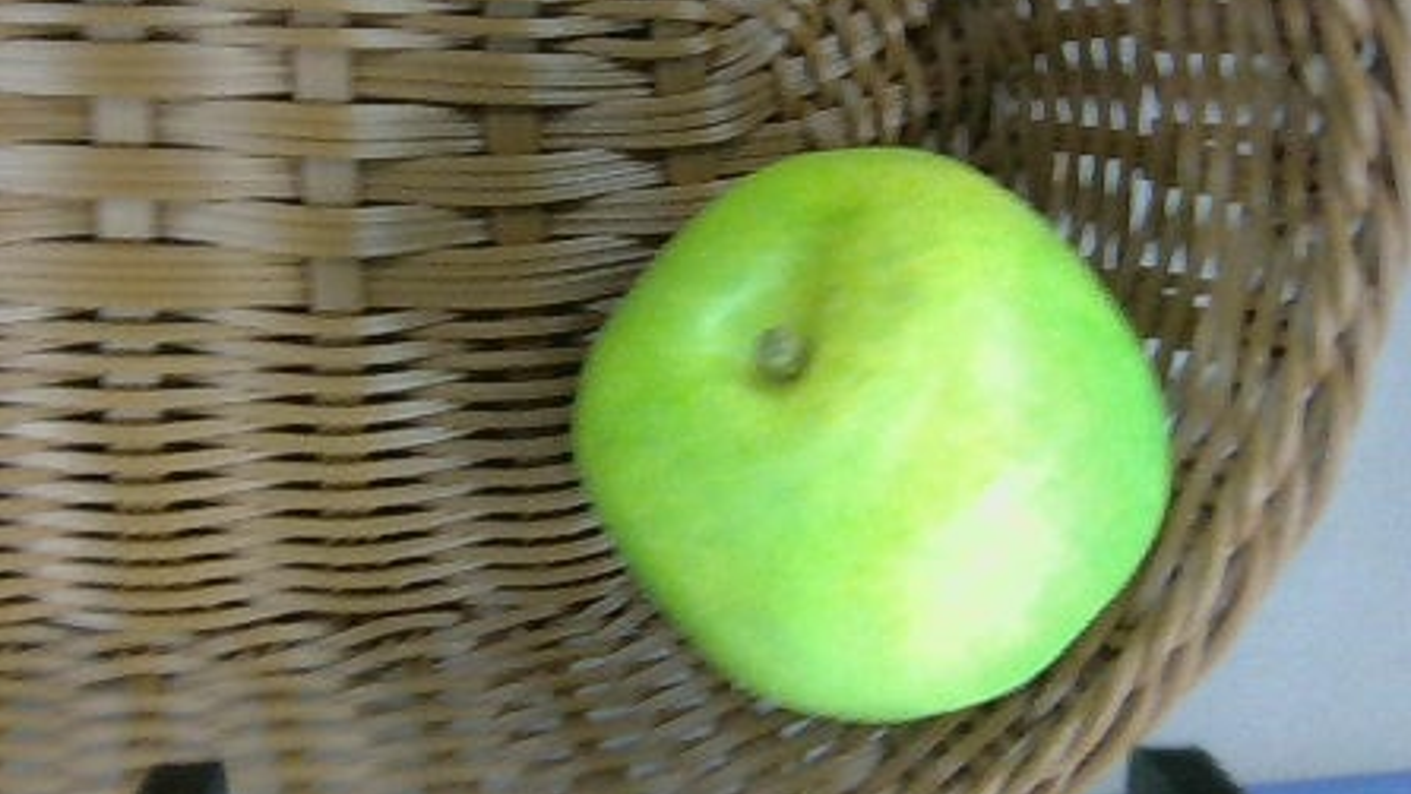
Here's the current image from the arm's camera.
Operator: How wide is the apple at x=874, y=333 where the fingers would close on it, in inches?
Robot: Around 3.2 in across.
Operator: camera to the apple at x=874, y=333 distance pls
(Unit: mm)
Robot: 204 mm from the camera.
